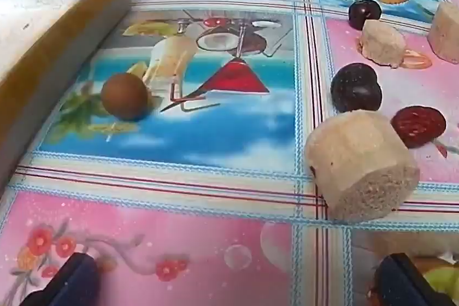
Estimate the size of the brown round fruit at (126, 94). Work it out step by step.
True span ≈ 2.1 cm
Endpoints: (115, 117), (136, 76)
Span in pixels = √((136 - 115)² + (117 - 76)²) = 46 px
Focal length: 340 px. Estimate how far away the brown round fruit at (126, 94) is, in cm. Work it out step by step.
Depth = focal length · true span / span in pixels = 340 · 2.1 / 46 = 15.5 cm
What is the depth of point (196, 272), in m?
0.112
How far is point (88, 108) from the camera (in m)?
0.160
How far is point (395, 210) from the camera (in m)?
0.126
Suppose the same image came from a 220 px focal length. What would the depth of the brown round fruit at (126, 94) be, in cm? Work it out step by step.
Depth = focal length · true span / span in pixels = 220 · 2.1 / 46 = 10.0 cm
